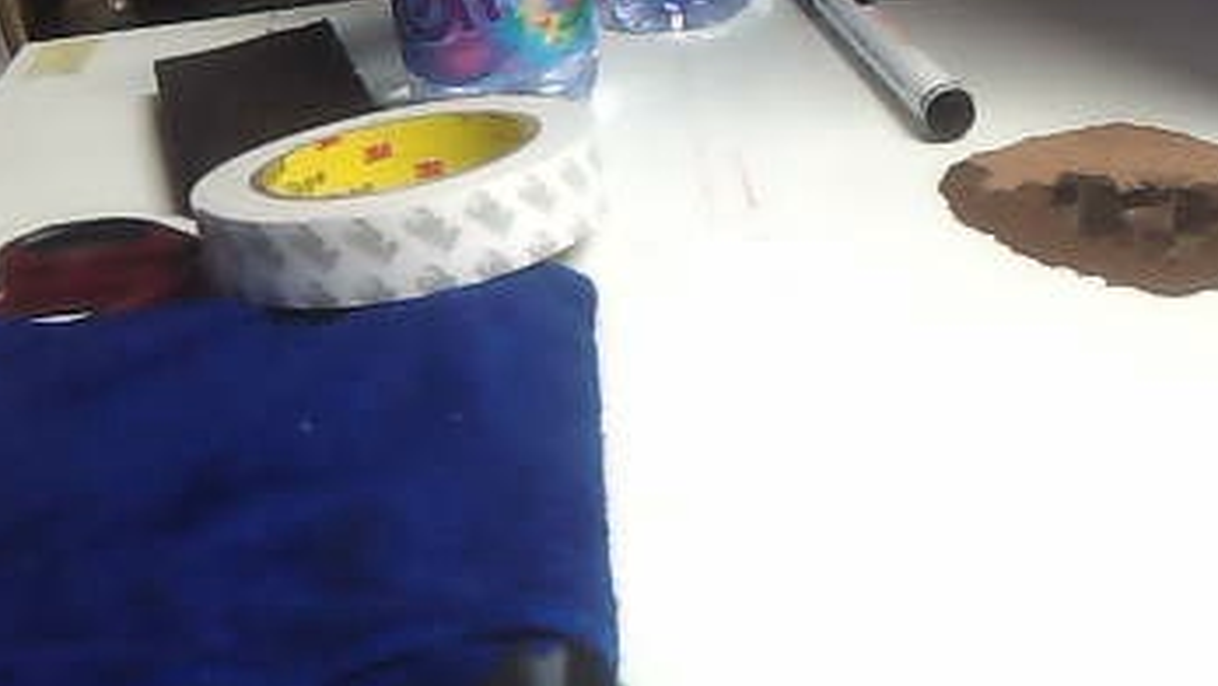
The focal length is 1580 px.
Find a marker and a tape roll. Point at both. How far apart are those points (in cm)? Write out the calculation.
Marker: at (943, 106), depth ≈ 48.4 cm
Tape roll: at (383, 208), depth ≈ 40.7 cm
Difference in the image plane ≈ 16.6 cm
Depth difference = 48.4 - 40.7 = 7.7 cm
Total distance = √(difference in the image plane² + depth difference²) = √(16.6² + 7.7²) = 18.3 cm
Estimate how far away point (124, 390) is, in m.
0.399
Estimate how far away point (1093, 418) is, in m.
0.362
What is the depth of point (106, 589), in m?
0.334
